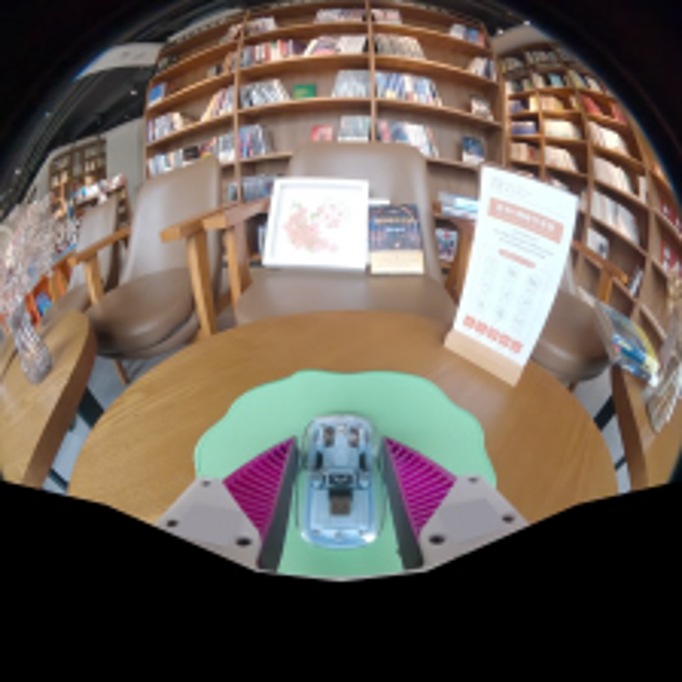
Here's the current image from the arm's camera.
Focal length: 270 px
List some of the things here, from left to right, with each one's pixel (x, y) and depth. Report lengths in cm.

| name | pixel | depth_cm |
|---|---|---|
| brown leather chair | [150, 312] | 58.0 |
| white picture frame | [321, 223] | 74.0 |
| magazine | [394, 232] | 72.1 |
| brown leather chair | [397, 172] | 74.2 |
| green placemat | [415, 412] | 23.7 |
| dark blue book | [473, 147] | 129.3 |
| white sign board | [525, 229] | 19.6 |

